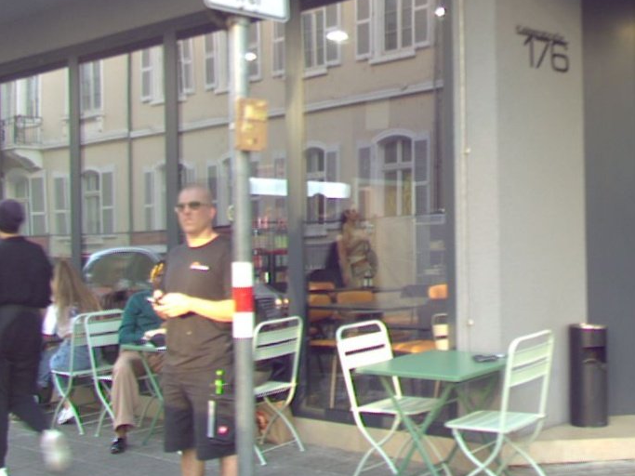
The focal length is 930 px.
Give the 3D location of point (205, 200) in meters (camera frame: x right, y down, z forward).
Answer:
(-0.50, -0.17, 4.41)

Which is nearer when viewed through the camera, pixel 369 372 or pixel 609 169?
pixel 609 169

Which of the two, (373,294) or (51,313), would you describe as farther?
(373,294)

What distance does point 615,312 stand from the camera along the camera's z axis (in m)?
5.86

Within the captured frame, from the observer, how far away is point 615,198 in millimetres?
5876

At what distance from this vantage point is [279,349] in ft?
19.4

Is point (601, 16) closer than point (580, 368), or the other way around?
point (580, 368)

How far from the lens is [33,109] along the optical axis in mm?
9709

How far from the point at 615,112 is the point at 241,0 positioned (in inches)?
125

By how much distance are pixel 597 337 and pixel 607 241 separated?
2.18ft

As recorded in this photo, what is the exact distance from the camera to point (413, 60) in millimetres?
20871

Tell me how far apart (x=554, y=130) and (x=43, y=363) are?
343cm

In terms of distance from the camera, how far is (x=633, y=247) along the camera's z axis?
587cm

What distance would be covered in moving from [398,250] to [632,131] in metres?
8.30

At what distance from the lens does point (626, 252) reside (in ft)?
19.2

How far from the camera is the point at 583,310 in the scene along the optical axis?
19.0ft

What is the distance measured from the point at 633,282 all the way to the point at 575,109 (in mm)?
1156

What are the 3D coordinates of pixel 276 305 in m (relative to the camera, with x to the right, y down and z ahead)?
(-0.15, 0.26, 3.70)

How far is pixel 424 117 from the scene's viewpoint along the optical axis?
20.7m

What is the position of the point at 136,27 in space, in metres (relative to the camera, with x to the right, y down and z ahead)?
(-1.40, -1.63, 7.63)

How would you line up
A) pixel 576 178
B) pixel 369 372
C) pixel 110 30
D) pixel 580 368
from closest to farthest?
pixel 580 368
pixel 576 178
pixel 369 372
pixel 110 30

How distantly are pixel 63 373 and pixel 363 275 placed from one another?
9.03 ft

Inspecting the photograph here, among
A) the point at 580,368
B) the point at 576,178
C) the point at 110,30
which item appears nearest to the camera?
the point at 580,368
